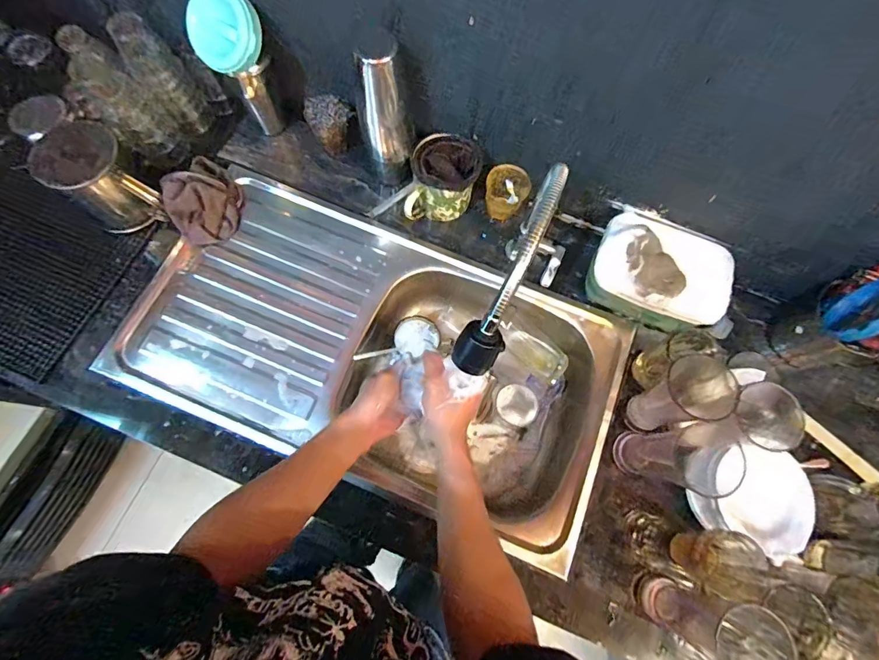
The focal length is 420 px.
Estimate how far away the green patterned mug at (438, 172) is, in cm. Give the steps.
Endpoints: (443, 132), (443, 222)
Physical span ≈ 14.9 cm
Apparent span = 222 − 132 = 90 px
Distance = focal length × physical span ÷ apparent span = 420 × 14.9 ÷ 90 = 69.5 cm
